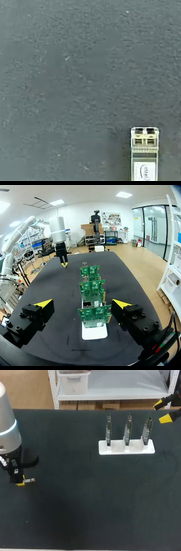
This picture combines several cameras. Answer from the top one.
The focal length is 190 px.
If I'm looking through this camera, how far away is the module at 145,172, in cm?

9 centimetres

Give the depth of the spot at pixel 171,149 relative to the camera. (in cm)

9 centimetres

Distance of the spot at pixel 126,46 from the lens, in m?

0.11 metres

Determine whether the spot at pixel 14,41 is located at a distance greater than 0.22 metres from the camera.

No

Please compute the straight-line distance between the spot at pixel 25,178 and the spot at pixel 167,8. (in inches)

6 inches

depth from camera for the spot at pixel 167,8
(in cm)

11 centimetres

